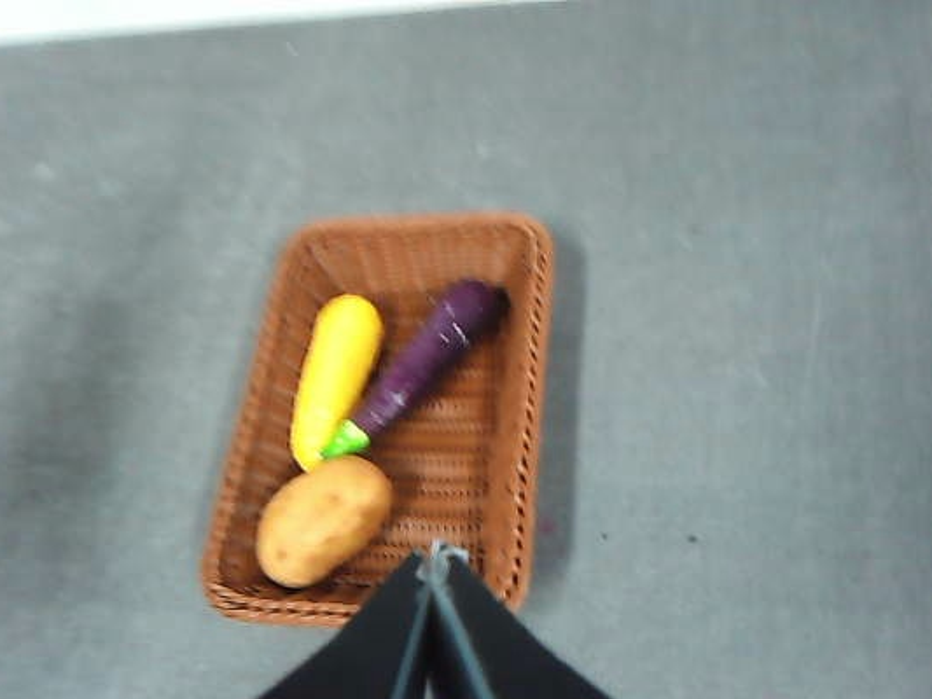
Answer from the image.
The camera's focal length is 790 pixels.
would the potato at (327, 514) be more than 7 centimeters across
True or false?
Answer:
false
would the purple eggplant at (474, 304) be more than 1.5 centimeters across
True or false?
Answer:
true
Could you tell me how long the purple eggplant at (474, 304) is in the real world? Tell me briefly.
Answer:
About 16.7 centimeters, I think.
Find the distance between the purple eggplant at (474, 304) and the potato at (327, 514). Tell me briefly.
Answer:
I get 17.5 centimeters.
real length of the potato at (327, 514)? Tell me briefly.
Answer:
I'd guess 8.8 centimeters.
